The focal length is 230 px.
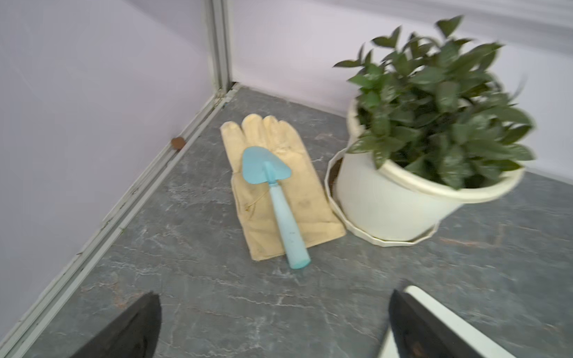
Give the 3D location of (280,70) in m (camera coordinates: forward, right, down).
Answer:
(0.490, -0.013, -0.212)

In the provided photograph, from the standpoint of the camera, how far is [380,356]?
0.830 ft

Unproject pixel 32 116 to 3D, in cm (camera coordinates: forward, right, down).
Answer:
(21.6, -25.4, -5.9)

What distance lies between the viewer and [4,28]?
7.15 inches

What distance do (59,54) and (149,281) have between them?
0.247m

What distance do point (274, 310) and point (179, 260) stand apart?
127mm

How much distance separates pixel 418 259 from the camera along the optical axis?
323mm

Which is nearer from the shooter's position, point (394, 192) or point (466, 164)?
point (466, 164)

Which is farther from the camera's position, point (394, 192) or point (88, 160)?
point (88, 160)

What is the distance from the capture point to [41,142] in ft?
0.753

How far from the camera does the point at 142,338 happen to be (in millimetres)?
81

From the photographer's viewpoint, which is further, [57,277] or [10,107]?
[57,277]

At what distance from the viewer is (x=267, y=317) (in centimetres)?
26.1

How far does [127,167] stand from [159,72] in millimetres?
148

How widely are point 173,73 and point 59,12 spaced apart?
0.172 metres

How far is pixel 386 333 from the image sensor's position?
0.267 metres

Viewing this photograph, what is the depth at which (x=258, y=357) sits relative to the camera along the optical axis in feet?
0.788

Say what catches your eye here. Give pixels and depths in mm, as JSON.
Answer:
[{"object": "blue trowel", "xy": [280, 207], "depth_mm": 312}, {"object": "yellow glove", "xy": [309, 192], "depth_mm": 356}, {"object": "potted plant", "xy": [385, 203], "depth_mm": 260}]
